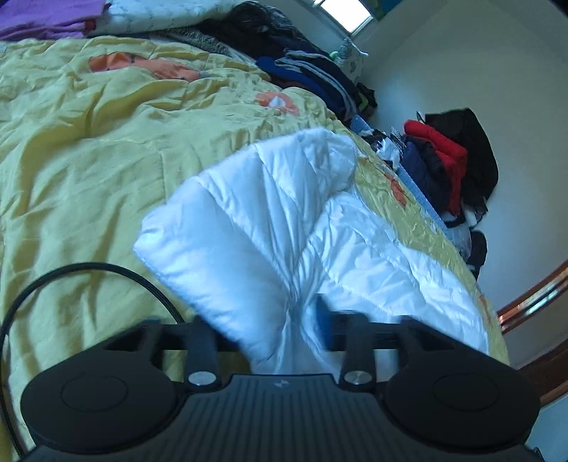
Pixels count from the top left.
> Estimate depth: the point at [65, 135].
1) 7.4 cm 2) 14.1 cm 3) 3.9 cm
2)
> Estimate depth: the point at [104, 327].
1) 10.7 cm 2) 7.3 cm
1)
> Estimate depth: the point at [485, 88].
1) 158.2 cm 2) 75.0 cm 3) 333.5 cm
1)
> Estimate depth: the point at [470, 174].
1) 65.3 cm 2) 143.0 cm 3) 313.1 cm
2)
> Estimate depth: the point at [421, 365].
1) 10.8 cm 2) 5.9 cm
2)
